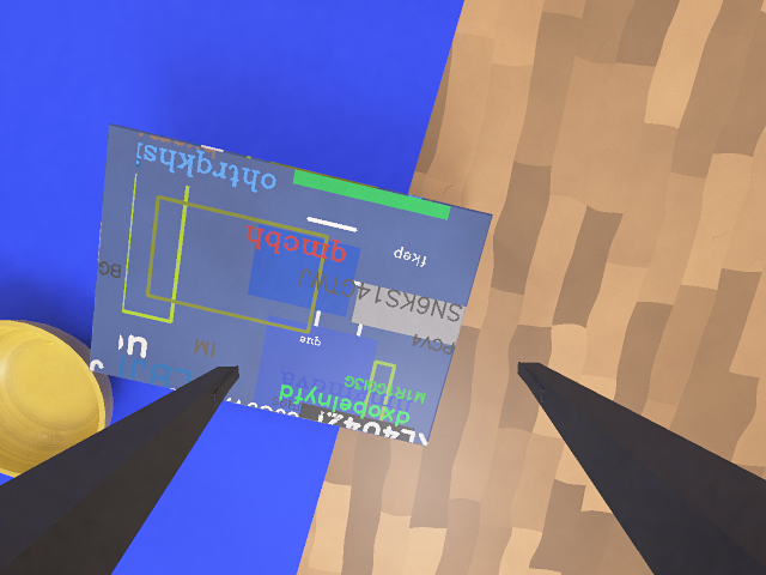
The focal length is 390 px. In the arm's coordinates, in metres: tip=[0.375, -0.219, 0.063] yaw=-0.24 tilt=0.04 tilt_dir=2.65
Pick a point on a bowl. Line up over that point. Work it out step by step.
Bowl: pixel (46, 394)
Going straight down, the gripper lands at: (381, 339)
Gap right in the image: about -0.193 m
Gap up in the image: about -0.050 m
Image right, in the arm's axes = (cos(yaw), sin(yaw)) = (cos(-0.24), sin(-0.24)) = (0.971, -0.238)
Image up, in the arm's axes = (-sin(yaw), cos(yaw)) = (0.238, 0.971)
Move = gap right * image right + gap up * image up = -0.193 * (0.971, -0.238) + (-0.050) * (0.238, 0.971) = (-0.199, -0.003) m
New position = tip + move = (0.375, -0.219) + (-0.199, -0.003) = (0.176, -0.222) m
Length of the move = sqrt((-0.199)^2 + (-0.003)^2) = 0.199 m
Lined up before the move (within 0.02 m)? 0.199 >= 0.02, so no
